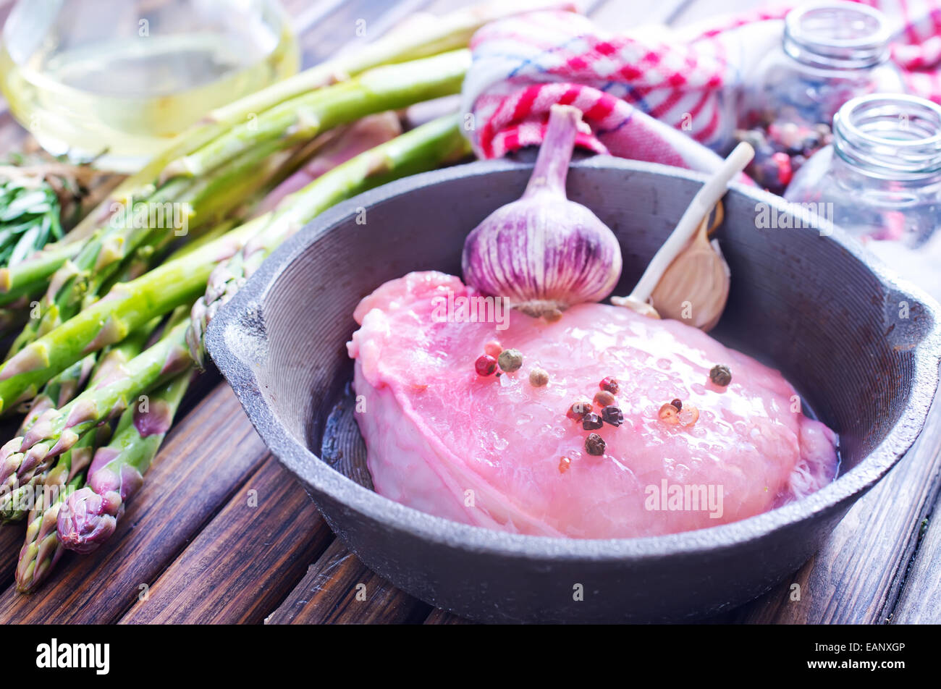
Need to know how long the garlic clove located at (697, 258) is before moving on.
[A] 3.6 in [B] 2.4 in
B
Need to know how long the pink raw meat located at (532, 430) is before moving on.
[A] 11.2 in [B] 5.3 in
B
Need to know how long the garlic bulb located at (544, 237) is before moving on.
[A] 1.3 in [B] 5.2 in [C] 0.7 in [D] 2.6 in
D
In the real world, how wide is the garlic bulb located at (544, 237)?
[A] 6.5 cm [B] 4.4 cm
B
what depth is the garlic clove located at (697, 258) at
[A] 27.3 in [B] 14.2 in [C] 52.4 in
B
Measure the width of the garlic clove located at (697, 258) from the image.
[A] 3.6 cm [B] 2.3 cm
B
